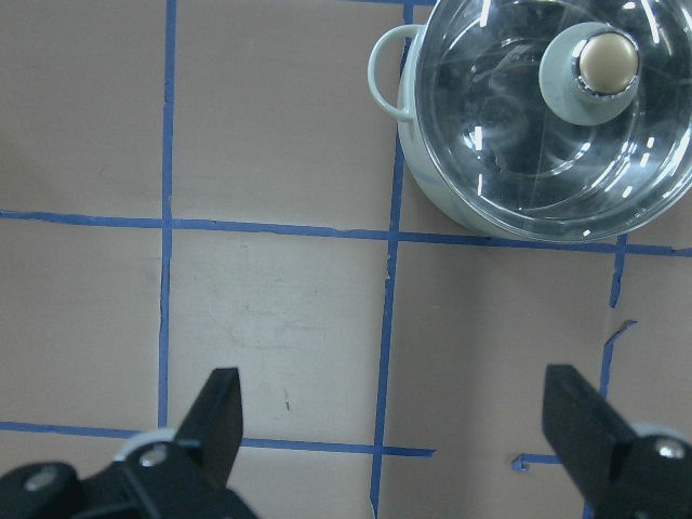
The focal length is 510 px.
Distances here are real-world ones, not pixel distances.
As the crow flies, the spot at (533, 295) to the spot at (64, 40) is 55 cm.
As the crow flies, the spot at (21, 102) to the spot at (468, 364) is 54 cm.
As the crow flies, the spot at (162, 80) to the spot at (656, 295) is 56 cm.
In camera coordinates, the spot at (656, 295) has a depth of 53 cm.
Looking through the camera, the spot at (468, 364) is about 54 cm away.
